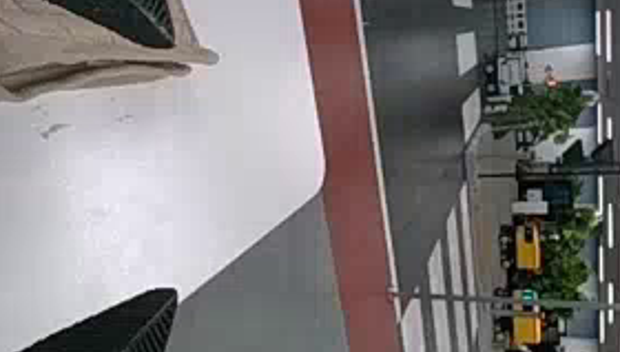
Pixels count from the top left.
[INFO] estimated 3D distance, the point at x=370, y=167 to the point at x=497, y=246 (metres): 6.36
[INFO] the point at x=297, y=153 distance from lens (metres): 0.52
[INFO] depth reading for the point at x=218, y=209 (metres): 0.40
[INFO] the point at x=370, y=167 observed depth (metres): 3.33
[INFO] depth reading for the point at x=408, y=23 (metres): 4.26
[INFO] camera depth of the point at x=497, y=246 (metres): 8.72
